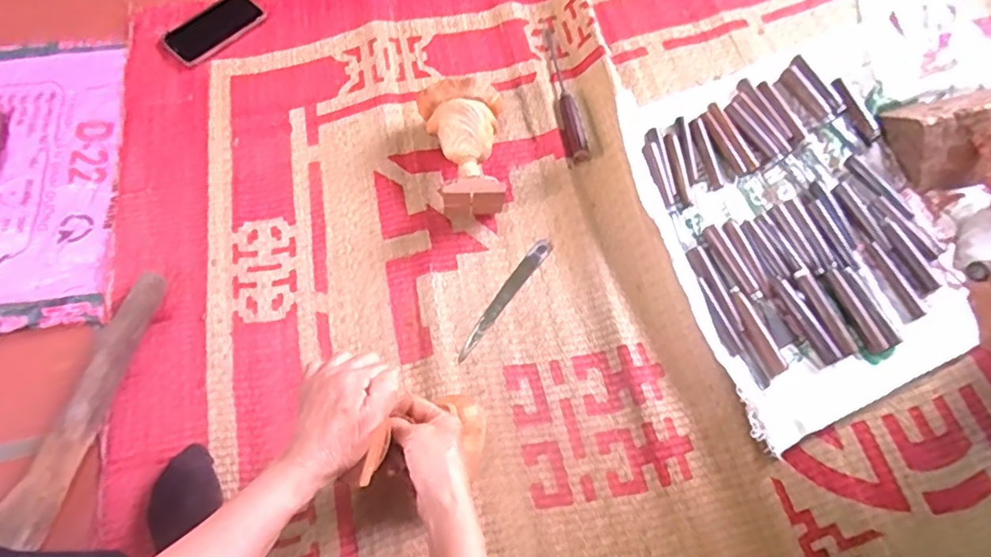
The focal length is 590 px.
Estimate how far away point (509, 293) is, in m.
0.757
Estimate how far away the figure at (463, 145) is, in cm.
79.4
